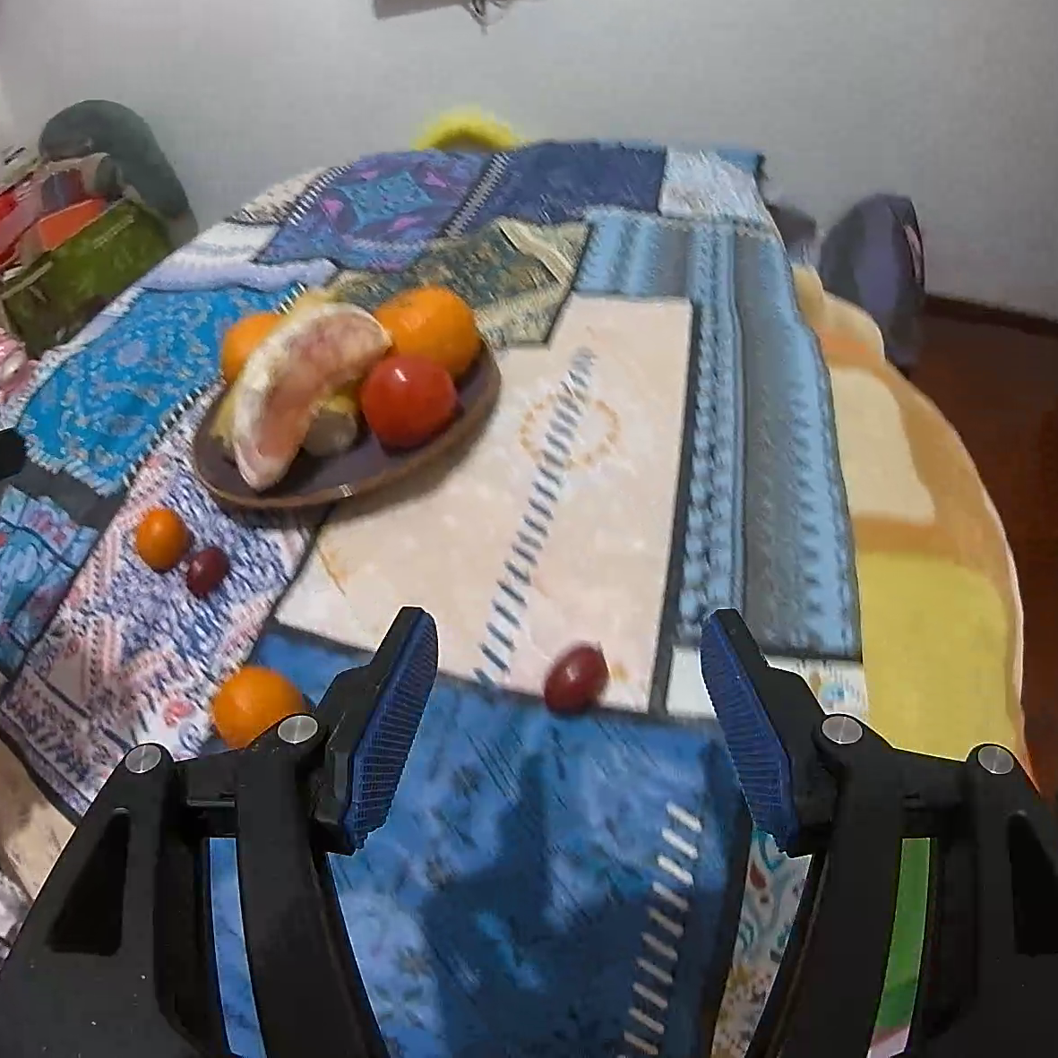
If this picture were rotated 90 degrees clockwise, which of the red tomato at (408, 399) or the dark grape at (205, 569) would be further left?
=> the dark grape
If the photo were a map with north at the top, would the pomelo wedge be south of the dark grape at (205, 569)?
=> no
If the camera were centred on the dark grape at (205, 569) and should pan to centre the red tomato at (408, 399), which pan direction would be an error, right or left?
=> left
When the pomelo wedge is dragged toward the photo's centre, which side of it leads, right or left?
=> right
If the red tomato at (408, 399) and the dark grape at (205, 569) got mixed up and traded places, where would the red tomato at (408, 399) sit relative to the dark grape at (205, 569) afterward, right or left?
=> left
